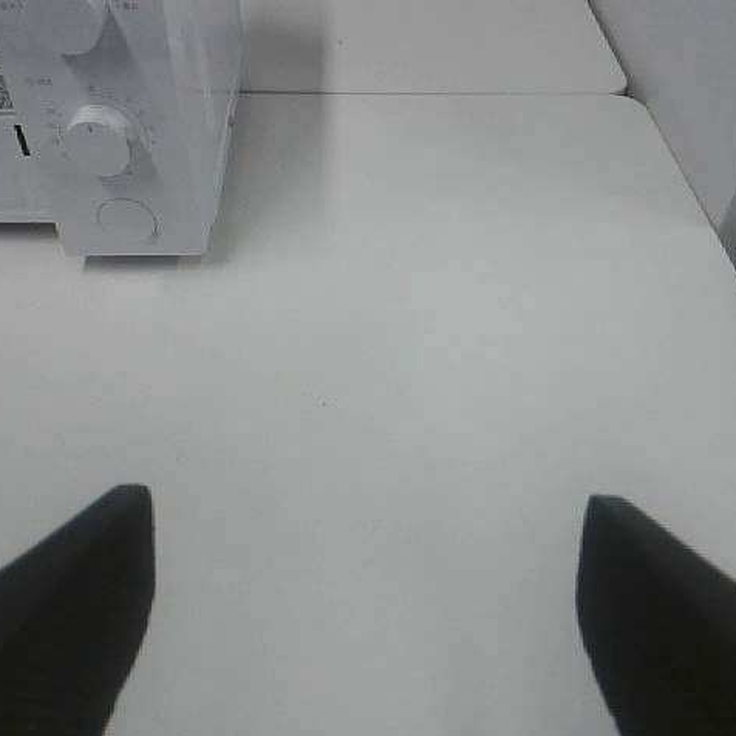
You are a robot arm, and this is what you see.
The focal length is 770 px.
Operator: I need the approach-axis distance from the fingertips to the round button at (129, 220).
Robot: 384 mm
Operator: How far should the hand move laterally to line up with the round button at (129, 220)?
Robot: left: 146 mm
